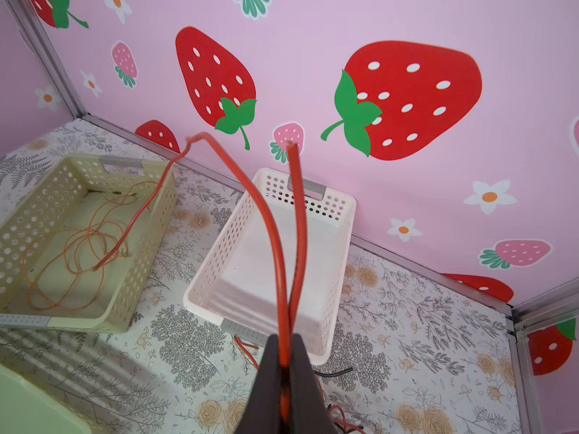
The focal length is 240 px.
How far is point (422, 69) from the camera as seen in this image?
0.315m

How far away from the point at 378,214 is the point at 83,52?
755mm

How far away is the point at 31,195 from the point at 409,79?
0.612 m

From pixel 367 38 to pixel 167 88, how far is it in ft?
1.377

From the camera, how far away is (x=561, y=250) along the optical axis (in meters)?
0.390

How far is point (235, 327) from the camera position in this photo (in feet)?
1.043

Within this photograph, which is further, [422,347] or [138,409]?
[422,347]

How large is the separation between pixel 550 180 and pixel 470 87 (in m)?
0.168

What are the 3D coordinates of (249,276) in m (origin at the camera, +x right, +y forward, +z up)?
(-0.073, 0.448, -0.102)

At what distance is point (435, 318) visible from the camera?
1.473ft

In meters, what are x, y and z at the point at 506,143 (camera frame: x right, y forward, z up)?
(0.292, 0.329, 0.093)

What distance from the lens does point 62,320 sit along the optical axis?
0.296 metres

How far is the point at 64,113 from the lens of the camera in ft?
2.217

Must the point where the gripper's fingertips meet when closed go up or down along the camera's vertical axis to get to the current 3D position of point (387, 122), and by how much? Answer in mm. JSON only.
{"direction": "up", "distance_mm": 185}

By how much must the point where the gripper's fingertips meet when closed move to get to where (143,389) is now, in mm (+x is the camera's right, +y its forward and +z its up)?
(-198, 239, -173)

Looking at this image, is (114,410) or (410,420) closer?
(114,410)

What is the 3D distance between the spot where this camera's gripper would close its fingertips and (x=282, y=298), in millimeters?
24

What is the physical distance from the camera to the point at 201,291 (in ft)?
1.243

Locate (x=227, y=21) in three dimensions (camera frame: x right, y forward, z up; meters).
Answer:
(-0.099, 0.379, 0.292)

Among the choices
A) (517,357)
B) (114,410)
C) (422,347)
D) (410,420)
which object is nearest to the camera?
(114,410)

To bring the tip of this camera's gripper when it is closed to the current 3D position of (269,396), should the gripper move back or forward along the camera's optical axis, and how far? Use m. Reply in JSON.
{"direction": "back", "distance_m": 0.030}

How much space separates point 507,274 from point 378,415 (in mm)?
341

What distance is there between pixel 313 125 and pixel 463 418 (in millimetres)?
481

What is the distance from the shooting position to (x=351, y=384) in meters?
0.370

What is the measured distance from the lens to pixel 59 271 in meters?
0.408

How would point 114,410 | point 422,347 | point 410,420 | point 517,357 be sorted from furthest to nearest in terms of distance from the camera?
1. point 517,357
2. point 422,347
3. point 410,420
4. point 114,410

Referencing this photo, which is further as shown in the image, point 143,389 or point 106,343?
point 106,343
